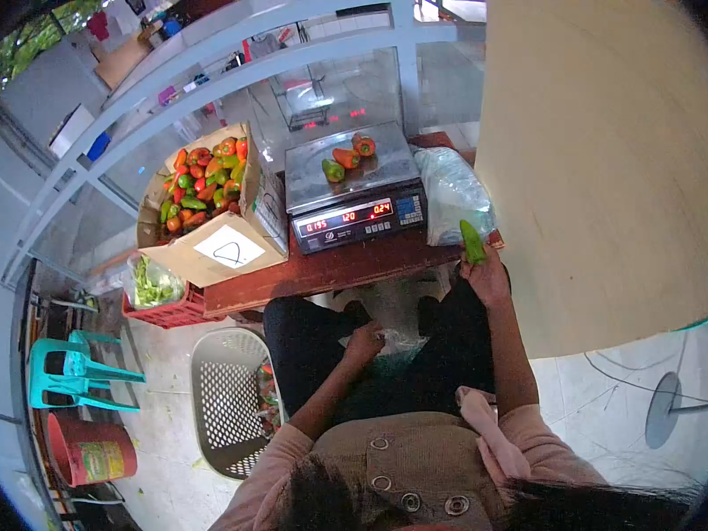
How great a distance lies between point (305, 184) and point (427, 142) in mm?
380

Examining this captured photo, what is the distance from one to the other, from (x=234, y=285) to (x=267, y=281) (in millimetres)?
116

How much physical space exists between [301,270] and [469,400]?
20.00 inches

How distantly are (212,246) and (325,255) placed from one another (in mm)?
287

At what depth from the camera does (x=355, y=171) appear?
26.56 inches

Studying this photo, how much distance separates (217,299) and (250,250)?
228 mm

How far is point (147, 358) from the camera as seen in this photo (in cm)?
117.4

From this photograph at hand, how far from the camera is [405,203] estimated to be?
65.1 cm

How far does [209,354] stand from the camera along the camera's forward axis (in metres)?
0.746

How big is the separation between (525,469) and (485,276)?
1.223 feet

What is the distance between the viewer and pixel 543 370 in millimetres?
829

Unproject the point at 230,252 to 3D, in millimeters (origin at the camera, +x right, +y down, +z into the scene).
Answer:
(-290, -29, 592)

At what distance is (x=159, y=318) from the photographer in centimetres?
104.6

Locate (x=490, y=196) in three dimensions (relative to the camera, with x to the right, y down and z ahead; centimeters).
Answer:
(36.3, -18.2, 64.0)

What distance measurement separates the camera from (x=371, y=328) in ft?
1.898

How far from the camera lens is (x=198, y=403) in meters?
0.648

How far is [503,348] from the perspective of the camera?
0.418 meters

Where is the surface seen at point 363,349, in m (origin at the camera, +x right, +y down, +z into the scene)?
(0.019, 0.168, 0.529)
